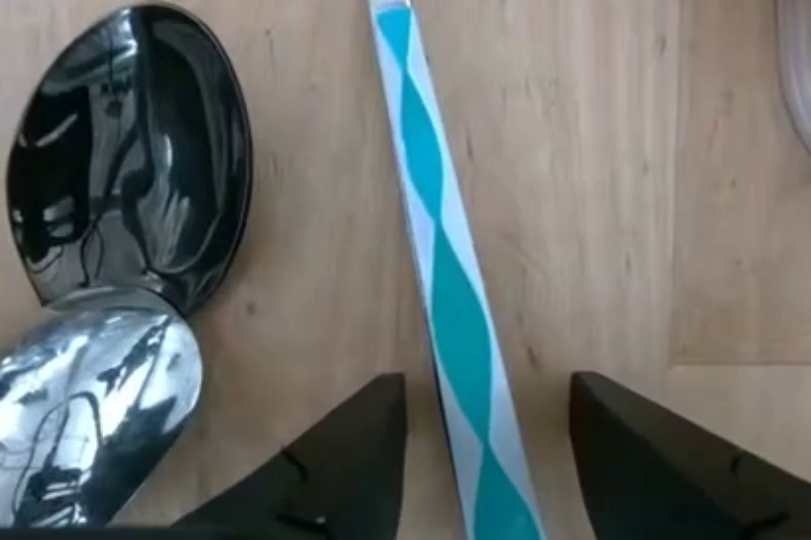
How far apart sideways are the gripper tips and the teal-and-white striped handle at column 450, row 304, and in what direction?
left 0.6 centimetres
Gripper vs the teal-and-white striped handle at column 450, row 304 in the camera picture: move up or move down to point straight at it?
up
